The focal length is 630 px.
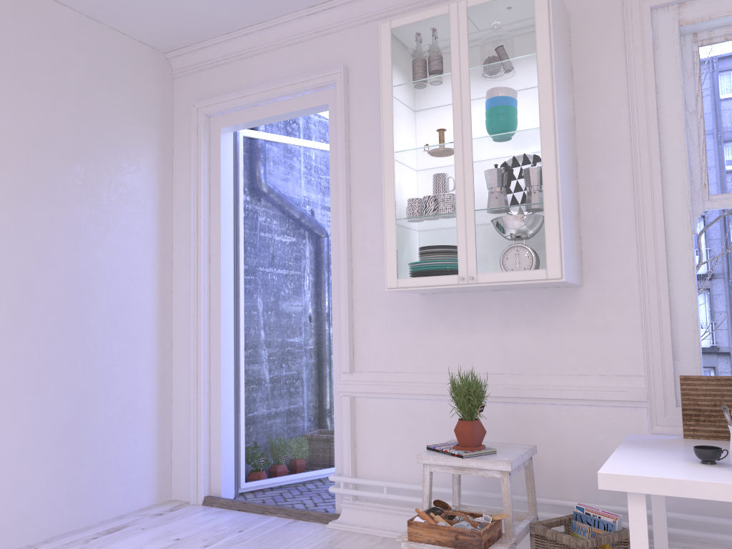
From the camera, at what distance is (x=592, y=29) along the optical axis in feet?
9.75

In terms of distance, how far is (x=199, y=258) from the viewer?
405 centimetres

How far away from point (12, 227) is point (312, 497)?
235 centimetres

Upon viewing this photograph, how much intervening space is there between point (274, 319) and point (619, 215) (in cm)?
239

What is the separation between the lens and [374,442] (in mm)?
3385

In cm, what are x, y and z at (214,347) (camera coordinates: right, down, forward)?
(-97, 46, 404)

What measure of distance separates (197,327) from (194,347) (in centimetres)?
13

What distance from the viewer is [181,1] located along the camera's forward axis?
3.59m

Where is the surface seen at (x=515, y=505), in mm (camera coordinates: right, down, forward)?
(709, 1091, 3000)

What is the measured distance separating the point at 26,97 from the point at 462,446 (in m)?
2.85

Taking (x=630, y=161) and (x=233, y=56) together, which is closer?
(x=630, y=161)

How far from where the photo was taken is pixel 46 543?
10.7ft

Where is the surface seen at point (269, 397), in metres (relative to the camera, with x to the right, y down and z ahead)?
(-0.65, 0.83, 4.28)

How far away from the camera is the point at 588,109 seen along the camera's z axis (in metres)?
2.96

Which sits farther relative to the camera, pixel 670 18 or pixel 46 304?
pixel 46 304

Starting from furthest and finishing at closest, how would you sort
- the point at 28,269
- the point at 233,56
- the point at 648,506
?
1. the point at 233,56
2. the point at 28,269
3. the point at 648,506

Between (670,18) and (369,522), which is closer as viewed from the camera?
(670,18)

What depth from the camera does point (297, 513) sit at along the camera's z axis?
3.58 metres

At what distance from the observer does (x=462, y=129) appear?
9.29ft

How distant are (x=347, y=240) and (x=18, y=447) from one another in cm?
199

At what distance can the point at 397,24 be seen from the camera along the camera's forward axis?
303 centimetres

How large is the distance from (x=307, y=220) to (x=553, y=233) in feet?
7.59

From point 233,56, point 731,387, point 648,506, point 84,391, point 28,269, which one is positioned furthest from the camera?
point 233,56
